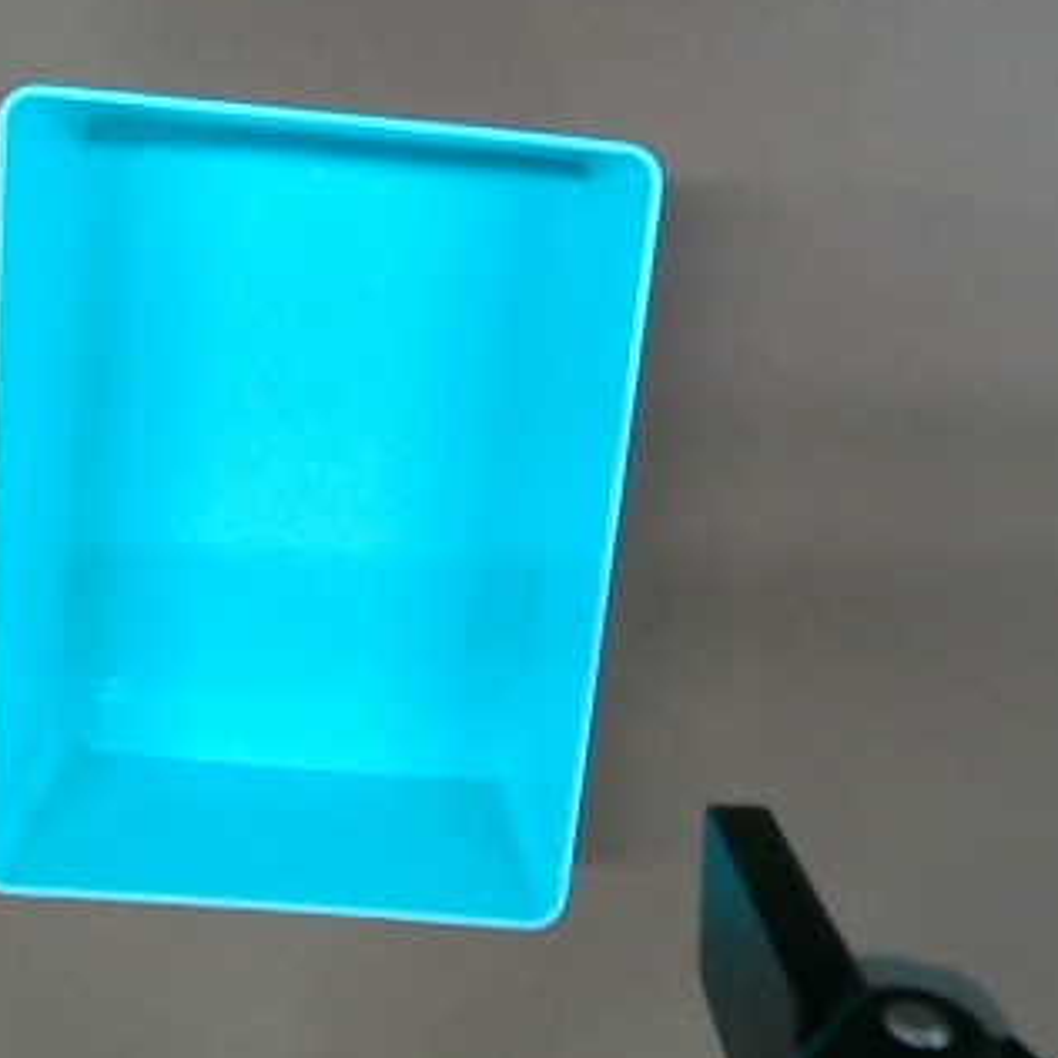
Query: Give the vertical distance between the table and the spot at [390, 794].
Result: 1.9 cm.
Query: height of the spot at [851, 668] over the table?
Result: 0.0 cm.
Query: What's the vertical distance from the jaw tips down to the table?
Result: 41.9 cm.
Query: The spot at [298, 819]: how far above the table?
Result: 4.5 cm.
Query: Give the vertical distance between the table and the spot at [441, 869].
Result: 7.5 cm.
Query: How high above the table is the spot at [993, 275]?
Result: 0.0 cm.
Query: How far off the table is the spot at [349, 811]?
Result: 3.6 cm.
